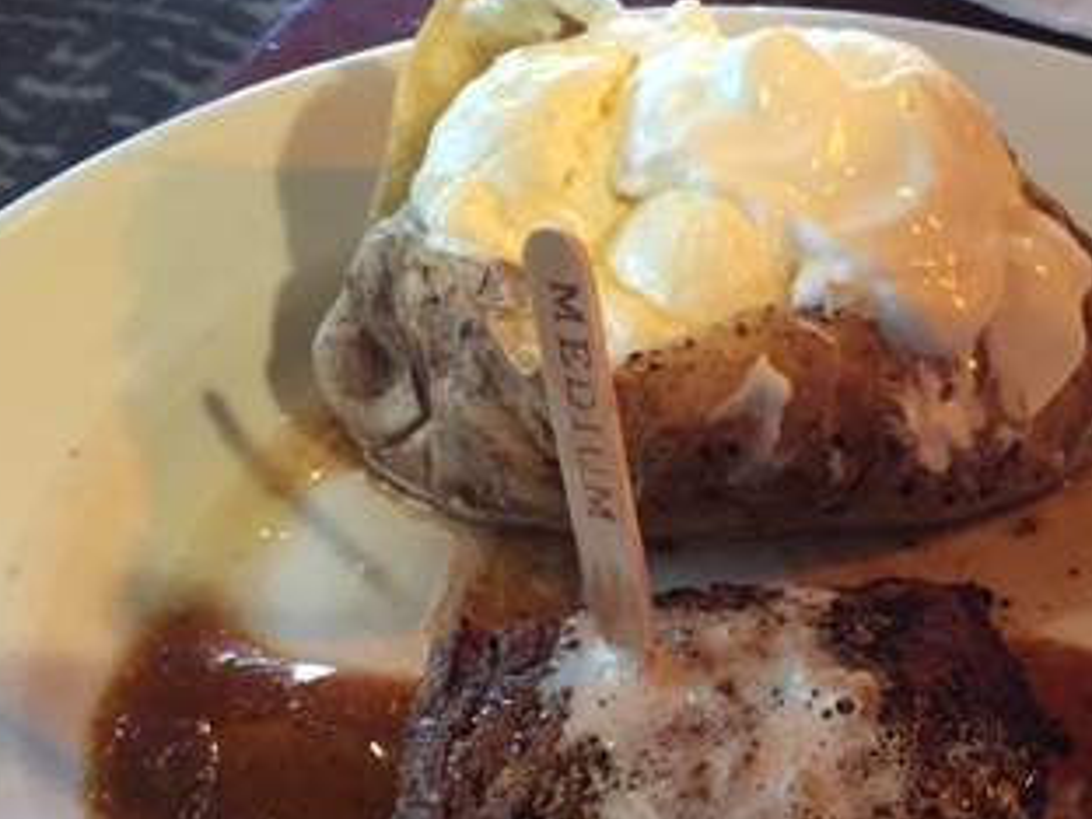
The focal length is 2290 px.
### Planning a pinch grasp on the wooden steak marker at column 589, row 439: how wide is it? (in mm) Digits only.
8

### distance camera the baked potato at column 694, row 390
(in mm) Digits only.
345

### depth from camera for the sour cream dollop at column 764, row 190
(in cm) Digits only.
34.5

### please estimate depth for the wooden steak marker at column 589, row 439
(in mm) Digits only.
305

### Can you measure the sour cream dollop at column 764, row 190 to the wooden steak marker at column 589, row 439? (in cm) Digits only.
6.2

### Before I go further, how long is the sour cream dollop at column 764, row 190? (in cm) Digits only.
10.1

